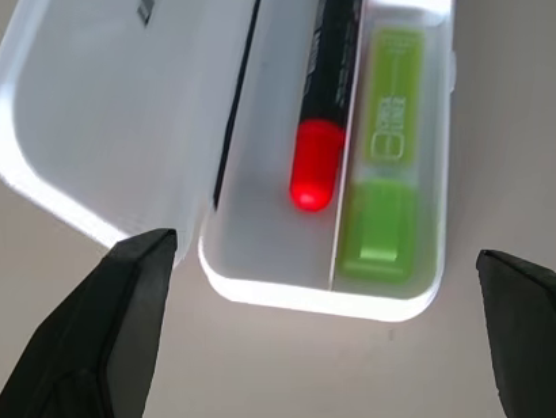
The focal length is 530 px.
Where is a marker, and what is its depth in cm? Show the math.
Pixel: (326, 88)
Opposite edges: (307, 76), (351, 82)
Apparent span = √((351 − 307)² + (82 − 76)²) = 44 px
Actual span ≈ 1.8 cm
Distance from the camera = focal length × actual span ÷ apparent span = 530 × 1.8 ÷ 44 = 21.7 cm
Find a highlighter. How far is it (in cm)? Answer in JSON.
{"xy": [389, 155], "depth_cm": 19.7}
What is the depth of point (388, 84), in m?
0.21
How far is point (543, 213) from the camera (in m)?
0.20
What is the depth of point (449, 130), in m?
0.21
